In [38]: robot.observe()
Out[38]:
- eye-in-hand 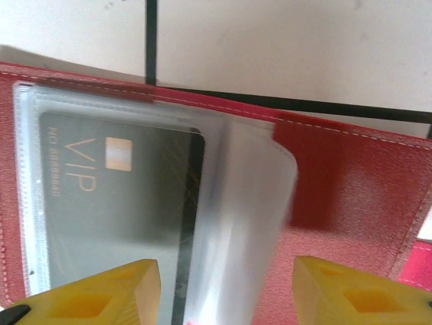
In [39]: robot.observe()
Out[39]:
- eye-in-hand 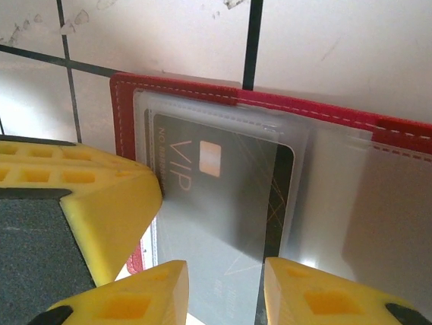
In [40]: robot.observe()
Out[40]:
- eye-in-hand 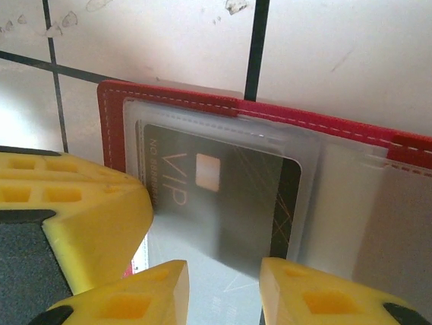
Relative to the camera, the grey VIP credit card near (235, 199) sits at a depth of ten centimetres.
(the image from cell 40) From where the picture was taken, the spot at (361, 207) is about eight centimetres away.
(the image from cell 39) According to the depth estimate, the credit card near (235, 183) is ten centimetres from the camera.
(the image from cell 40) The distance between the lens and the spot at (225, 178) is ten centimetres.
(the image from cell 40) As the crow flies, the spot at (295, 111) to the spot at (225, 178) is three centimetres.
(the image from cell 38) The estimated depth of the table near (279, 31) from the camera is ten centimetres.
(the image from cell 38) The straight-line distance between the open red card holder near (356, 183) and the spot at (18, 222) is thirteen centimetres.
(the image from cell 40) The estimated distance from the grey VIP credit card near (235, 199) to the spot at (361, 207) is four centimetres.
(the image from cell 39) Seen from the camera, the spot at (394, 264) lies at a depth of eight centimetres.
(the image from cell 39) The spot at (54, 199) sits eight centimetres from the camera.
